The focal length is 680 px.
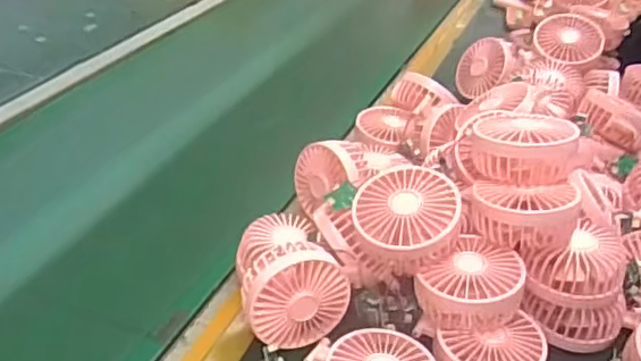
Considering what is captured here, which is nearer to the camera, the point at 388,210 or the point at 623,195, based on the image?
the point at 388,210

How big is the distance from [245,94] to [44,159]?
1.016 ft

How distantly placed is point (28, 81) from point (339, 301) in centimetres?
66.4

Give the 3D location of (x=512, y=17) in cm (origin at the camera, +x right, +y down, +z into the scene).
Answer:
(36.9, -31.4, 132.0)

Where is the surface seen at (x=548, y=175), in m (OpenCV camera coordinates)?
(0.196, -0.004, 0.588)

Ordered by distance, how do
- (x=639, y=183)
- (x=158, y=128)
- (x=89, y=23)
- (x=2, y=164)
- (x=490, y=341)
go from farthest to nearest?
(x=89, y=23), (x=158, y=128), (x=2, y=164), (x=639, y=183), (x=490, y=341)

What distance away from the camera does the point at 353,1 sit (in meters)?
1.45

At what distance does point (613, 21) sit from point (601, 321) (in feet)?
2.09

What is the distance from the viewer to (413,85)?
89.5 centimetres

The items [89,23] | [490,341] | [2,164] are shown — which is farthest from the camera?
[89,23]

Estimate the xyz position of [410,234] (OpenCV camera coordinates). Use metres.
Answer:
(0.072, 0.044, 0.550)

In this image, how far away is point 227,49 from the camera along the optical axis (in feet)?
3.72

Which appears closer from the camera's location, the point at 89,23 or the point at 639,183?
the point at 639,183

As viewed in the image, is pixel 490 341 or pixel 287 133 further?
pixel 287 133

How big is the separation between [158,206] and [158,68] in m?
0.34

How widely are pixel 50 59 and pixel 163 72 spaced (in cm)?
18.9

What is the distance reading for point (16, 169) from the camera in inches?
31.67

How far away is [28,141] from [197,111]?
0.733ft

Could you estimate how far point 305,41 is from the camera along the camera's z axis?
120.2cm

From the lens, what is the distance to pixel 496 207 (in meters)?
0.58

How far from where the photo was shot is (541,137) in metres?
0.58

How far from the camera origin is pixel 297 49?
1166mm

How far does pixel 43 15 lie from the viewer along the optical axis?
1225 millimetres
